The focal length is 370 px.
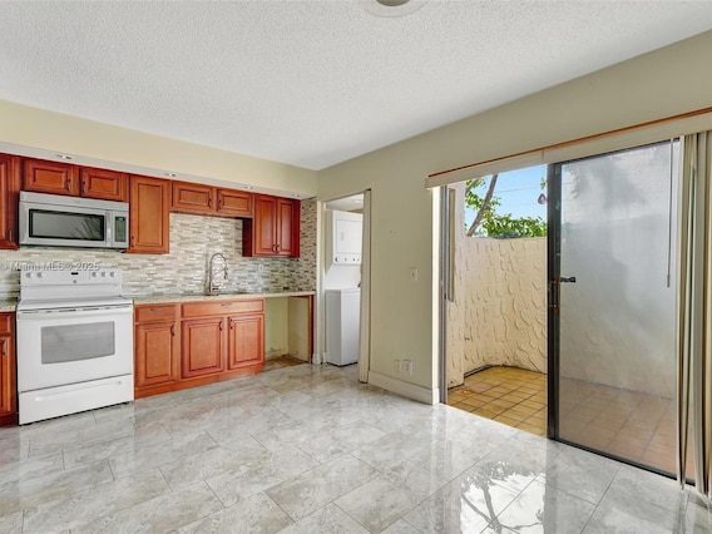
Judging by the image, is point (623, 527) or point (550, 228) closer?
point (623, 527)

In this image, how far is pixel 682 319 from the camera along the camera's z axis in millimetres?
2084

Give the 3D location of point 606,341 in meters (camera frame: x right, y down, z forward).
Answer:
(1.64, 0.49, 2.50)

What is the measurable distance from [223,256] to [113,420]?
7.11 feet

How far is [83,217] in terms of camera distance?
3.28 meters

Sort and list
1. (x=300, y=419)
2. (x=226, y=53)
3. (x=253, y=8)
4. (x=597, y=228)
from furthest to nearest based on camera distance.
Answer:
(x=300, y=419) → (x=597, y=228) → (x=226, y=53) → (x=253, y=8)

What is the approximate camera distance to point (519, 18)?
6.16 ft

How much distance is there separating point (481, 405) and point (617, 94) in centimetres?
261

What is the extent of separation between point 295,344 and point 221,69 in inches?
142

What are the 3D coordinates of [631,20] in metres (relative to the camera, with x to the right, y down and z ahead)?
(1.38, -1.24, 1.92)

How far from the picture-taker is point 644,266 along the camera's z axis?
2.35 meters

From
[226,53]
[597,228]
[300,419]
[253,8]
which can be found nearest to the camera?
[253,8]

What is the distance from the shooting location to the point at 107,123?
3.12 metres

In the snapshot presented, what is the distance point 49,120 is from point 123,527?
2999 millimetres

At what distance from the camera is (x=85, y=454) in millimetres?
2353

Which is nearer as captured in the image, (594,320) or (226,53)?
(226,53)

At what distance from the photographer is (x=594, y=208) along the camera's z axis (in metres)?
2.55

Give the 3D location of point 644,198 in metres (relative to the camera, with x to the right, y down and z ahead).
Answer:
(1.78, -0.42, 2.35)

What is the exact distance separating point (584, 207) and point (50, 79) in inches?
146

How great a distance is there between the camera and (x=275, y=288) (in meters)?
5.06

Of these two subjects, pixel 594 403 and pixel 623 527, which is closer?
pixel 623 527

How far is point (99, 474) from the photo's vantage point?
213cm

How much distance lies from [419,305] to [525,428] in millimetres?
1282
